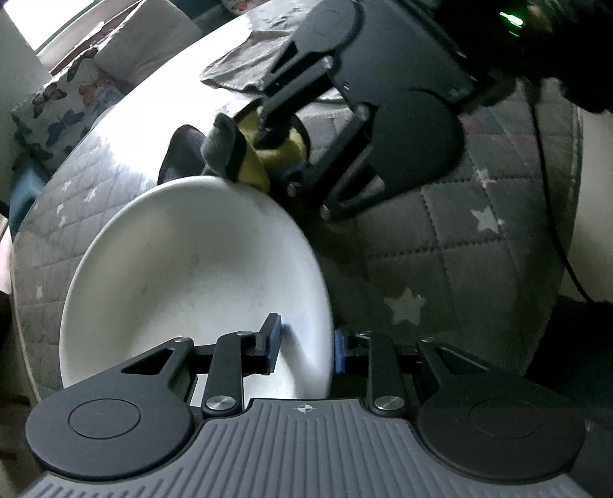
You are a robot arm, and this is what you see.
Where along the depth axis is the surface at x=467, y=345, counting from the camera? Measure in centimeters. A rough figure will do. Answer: 15 cm
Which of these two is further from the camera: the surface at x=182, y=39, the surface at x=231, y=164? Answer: The surface at x=182, y=39
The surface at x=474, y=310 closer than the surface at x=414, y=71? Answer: No
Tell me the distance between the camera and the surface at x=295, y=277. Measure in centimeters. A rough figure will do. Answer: 15 cm
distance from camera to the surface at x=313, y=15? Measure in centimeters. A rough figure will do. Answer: 13 cm
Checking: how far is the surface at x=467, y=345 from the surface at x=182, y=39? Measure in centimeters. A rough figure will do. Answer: 192 cm
